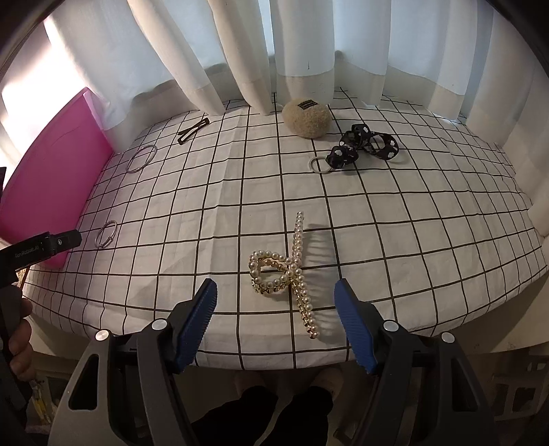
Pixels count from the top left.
As for pixel [320, 314] and pixel [223, 385], the farther away is pixel [223, 385].
The distance from the camera to pixel [140, 289] minus the distance to pixel [383, 296] comes out to 0.030 m.
Measured point to point, pixel [383, 296] and pixel [394, 179] are 0.147 m apart.
